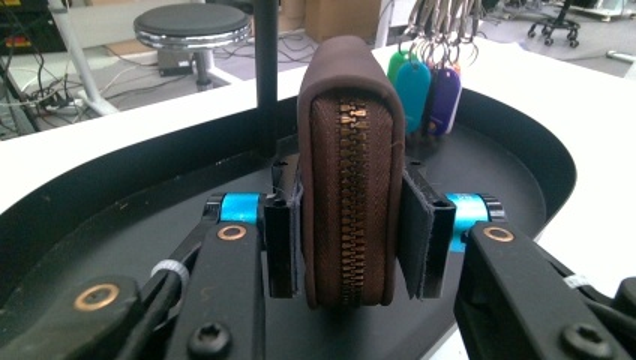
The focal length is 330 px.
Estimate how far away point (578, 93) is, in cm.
32.4
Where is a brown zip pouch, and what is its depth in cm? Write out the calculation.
Location: (353, 150)
Endpoints: (300, 172), (402, 172)
Size in pixels = 402 − 300 = 102 px
True size ≈ 2.6 cm
Distance from the camera = focal length × true size ÷ size in pixels = 330 × 2.6 ÷ 102 = 8.4 cm
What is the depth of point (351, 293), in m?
0.090
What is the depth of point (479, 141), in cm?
23.3
